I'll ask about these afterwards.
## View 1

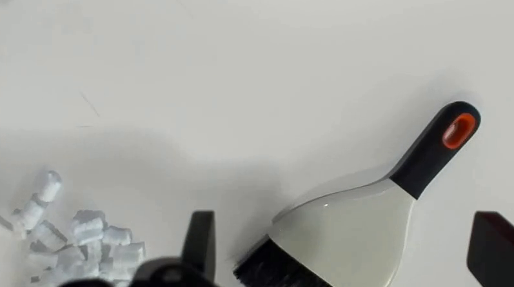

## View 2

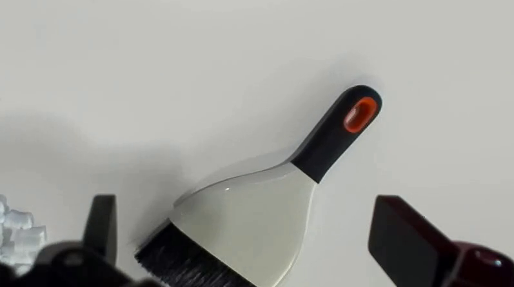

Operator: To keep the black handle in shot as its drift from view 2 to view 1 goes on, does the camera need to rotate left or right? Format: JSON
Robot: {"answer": "right"}
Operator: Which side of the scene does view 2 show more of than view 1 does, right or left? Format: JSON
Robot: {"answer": "right"}
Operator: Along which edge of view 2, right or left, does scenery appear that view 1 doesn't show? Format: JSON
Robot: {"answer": "right"}
